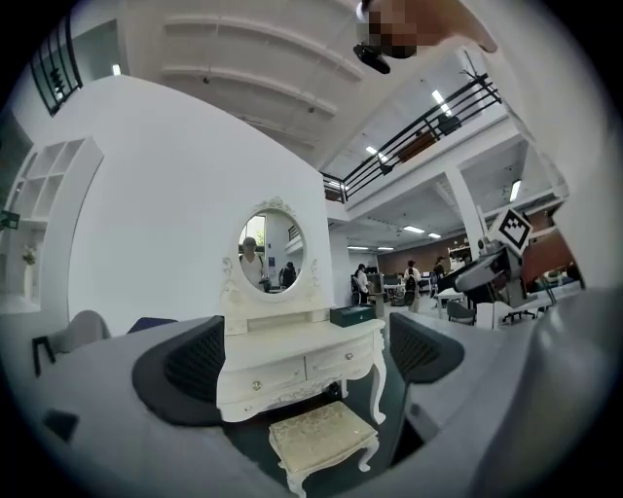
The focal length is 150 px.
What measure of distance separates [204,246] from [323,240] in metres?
0.84

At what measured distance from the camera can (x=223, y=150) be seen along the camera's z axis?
2.961 feet

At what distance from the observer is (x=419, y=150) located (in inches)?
86.84

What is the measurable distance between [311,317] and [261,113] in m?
5.75

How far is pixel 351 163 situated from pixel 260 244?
241.34 inches

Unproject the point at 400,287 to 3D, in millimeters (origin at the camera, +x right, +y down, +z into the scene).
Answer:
(3347, 1560, 4914)

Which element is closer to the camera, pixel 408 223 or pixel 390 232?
pixel 408 223

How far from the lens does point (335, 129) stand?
167.57 inches

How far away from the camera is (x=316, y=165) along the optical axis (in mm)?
5304

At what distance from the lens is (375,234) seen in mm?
5376

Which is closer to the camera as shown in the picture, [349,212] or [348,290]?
[349,212]

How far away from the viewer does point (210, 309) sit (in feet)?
2.25

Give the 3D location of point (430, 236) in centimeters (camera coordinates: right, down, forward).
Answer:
(542.5, -41.7, 560.0)

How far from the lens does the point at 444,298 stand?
2.13m

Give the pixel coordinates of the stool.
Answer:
[322, 440]

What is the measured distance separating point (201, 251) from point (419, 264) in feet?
23.86

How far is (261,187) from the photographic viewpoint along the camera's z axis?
993 millimetres

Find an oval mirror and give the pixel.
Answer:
(271, 249)

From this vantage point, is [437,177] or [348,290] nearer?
[437,177]
